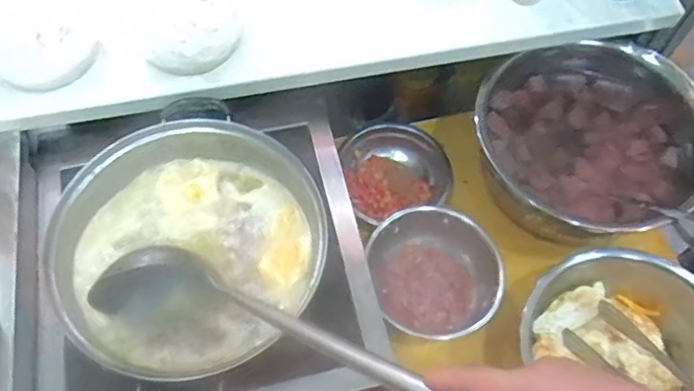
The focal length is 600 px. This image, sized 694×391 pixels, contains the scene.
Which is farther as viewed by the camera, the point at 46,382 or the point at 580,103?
the point at 580,103

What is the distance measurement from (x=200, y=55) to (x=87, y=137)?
0.17 metres

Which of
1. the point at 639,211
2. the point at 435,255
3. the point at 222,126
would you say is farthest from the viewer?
the point at 435,255

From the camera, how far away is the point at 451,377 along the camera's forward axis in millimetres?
426

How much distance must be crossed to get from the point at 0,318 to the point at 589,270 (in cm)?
70.5

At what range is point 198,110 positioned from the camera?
0.66 metres

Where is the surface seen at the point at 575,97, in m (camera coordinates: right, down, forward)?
(0.315, -0.136, 0.843)

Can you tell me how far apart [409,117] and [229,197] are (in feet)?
1.48

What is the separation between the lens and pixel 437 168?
33.50 inches

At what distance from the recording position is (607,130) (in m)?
0.84

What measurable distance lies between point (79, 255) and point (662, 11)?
0.74 m

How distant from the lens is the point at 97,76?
0.69 metres

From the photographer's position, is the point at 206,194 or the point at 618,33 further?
the point at 618,33

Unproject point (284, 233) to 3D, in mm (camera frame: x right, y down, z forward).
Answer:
(-66, 40, 635)

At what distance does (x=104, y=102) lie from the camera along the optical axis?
0.68 metres

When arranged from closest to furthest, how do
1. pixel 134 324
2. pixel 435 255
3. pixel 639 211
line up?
pixel 134 324
pixel 639 211
pixel 435 255

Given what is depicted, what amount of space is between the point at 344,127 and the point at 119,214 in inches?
17.48

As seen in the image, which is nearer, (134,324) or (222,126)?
(134,324)

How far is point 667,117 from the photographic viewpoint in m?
0.81

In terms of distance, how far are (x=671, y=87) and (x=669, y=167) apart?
0.340ft

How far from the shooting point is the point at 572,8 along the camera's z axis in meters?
0.76

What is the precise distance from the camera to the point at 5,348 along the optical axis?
56.9 cm

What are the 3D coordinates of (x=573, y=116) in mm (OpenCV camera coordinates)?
(316, -111, 853)
